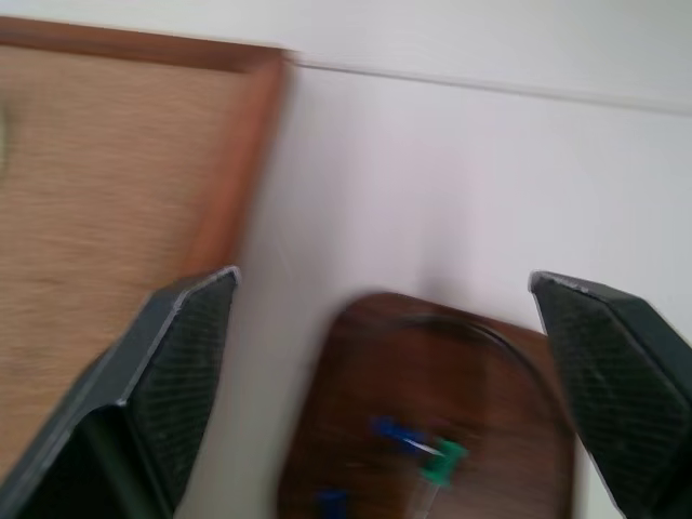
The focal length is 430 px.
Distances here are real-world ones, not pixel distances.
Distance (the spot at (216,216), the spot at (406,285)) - 7.8 centimetres
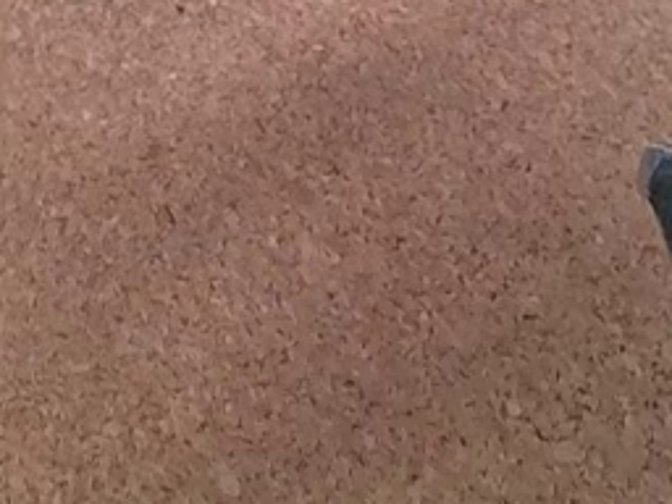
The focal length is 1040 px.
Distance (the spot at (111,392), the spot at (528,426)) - 7.0 centimetres
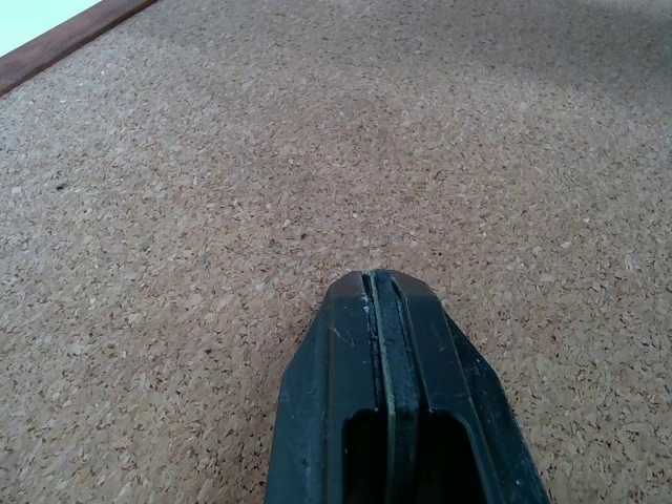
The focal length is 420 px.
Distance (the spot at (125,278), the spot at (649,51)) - 21.8 centimetres
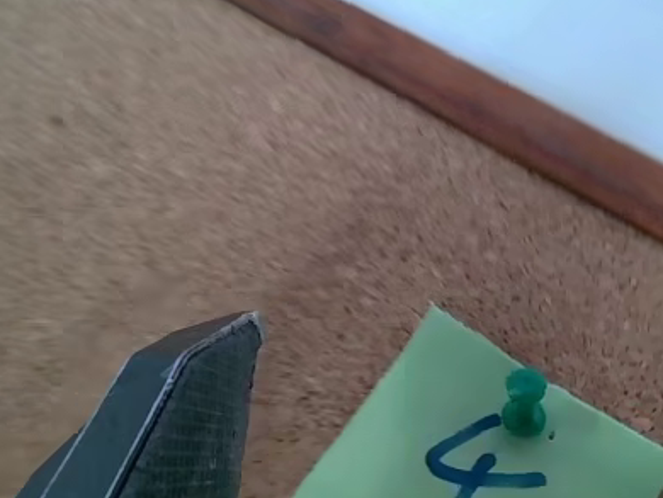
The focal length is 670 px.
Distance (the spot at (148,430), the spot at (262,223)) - 8.5 centimetres
